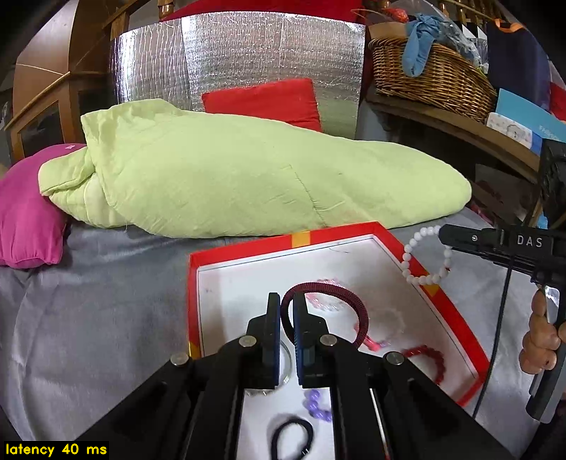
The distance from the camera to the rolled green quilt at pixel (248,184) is 26.0 centimeters.
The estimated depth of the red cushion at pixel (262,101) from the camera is 64.4 centimeters.
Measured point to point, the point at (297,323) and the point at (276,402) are 11.3 centimeters apart.
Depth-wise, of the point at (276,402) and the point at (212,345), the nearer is the point at (276,402).
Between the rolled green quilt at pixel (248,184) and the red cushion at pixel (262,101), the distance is 57.3 centimeters.
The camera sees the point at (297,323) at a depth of 9.2 centimeters.
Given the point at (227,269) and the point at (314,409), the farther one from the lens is the point at (227,269).
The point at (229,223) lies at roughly 28.3 centimeters from the camera.
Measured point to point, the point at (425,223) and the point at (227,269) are 37.8 centimeters apart.
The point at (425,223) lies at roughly 36.8 centimeters from the camera.
